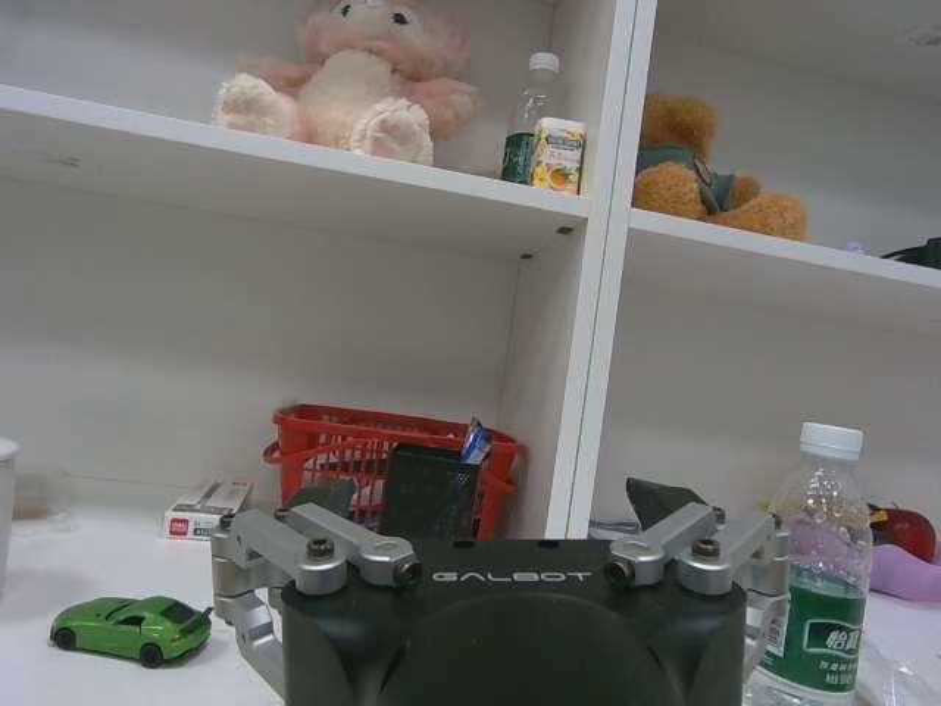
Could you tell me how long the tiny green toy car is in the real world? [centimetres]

approx. 8.2 centimetres

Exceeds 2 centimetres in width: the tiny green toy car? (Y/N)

Y

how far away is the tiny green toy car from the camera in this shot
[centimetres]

approx. 30.7 centimetres

